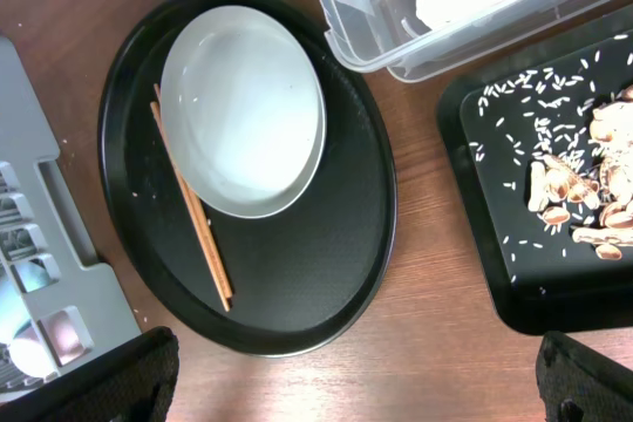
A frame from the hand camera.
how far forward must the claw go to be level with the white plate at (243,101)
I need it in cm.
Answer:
around 29.8 centimetres
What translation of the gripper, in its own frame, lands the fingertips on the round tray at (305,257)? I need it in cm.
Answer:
left 5.1 centimetres, down 12.7 centimetres and forward 25.0 centimetres
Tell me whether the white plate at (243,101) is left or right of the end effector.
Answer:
left
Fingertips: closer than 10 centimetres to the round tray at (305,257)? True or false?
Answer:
false
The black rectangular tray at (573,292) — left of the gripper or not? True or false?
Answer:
false
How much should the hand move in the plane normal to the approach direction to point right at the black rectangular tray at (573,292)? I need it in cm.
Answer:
right 16.3 centimetres and down 10.3 centimetres
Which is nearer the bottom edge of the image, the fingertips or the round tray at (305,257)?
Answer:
the fingertips
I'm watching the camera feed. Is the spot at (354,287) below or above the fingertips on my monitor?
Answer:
above
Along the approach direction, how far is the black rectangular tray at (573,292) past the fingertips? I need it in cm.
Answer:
around 16.2 centimetres
